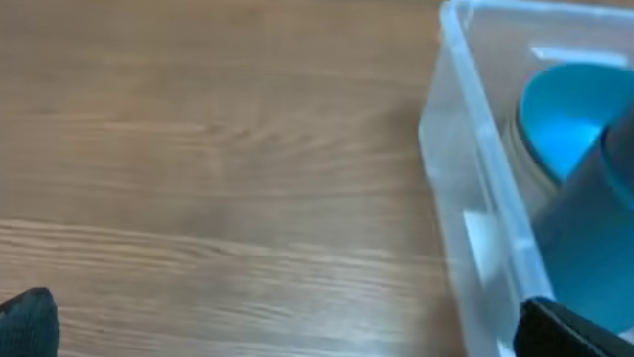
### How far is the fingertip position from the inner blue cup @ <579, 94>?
41.5 cm

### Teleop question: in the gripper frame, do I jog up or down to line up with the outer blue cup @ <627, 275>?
down

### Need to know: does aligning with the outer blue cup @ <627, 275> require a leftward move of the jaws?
nope

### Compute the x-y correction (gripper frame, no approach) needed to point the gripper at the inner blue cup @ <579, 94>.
right by 25.5 cm, down by 6.7 cm

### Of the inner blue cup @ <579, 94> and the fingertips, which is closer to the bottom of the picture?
the fingertips

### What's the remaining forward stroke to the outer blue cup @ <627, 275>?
10.8 cm

